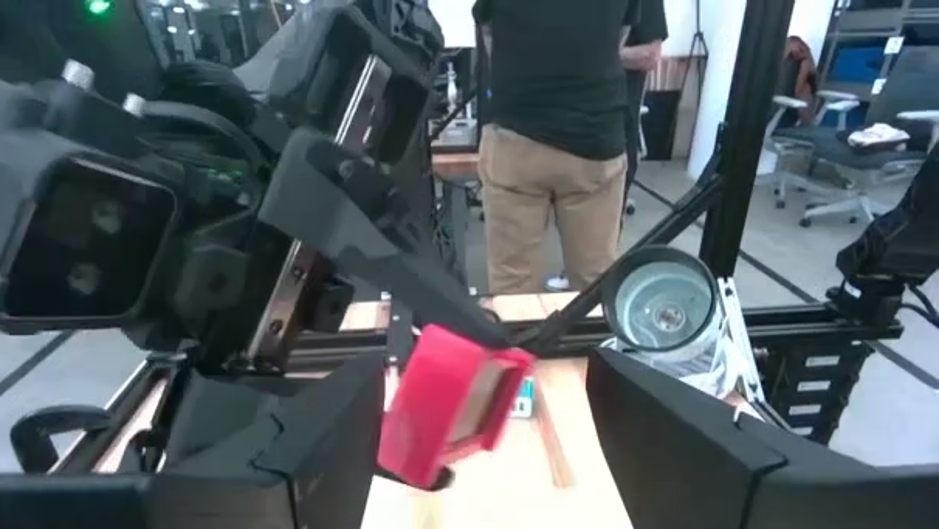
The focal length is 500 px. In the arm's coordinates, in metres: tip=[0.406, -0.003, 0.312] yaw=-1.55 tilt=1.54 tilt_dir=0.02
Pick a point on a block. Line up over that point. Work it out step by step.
Block: at (451, 404)
Going straight down, the gripper lands at: (492, 372)
Error right in the picture ≈ -0.010 m
Error up in the picture ≈ -0.002 m
Picture right, in the arm's axes = (cos(yaw), sin(yaw)) = (cos(-1.55), sin(-1.55)) = (0.021, -1.000)
Picture up, in the arm's axes = (-sin(yaw), cos(yaw)) = (1.000, 0.021)
Move = error right × picture right + error up × picture up = -0.010 × (0.021, -1.000) + (-0.002) × (1.000, 0.021) = (-0.002, 0.010) m
Target = tip + move = (0.406, -0.003) + (-0.002, 0.010) = (0.404, 0.007) m
Distance to move = √((-0.002)² + 0.010²) = 0.010 m
Lined up before the move (within 0.02 m)? 0.010 < 0.02, so yes
